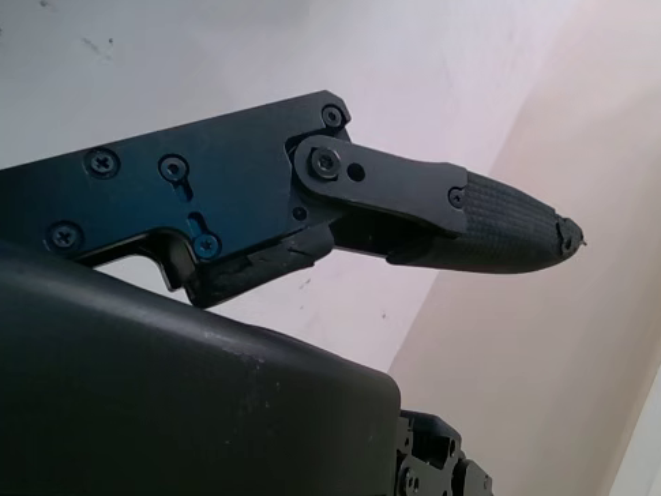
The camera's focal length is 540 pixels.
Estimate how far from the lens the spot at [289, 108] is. approximately 88 millimetres
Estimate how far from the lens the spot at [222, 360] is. approximately 65 millimetres
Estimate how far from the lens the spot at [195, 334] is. approximately 63 millimetres
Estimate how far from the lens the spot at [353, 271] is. approximately 426 millimetres
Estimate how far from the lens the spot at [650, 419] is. approximately 540 millimetres
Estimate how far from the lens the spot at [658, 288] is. approximately 552 millimetres
